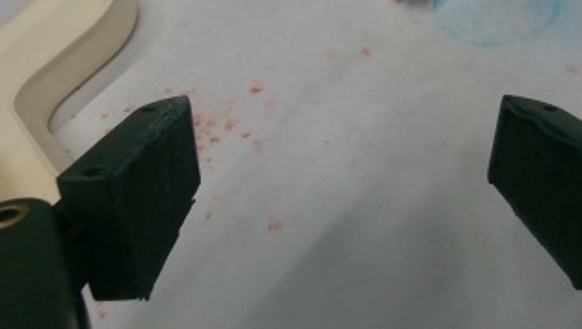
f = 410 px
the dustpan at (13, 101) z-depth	17.2 centimetres.
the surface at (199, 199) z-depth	14.6 centimetres.
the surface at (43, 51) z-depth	21.9 centimetres.
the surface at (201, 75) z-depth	17.6 centimetres.
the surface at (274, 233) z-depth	13.1 centimetres.
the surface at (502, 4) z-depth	14.4 centimetres.
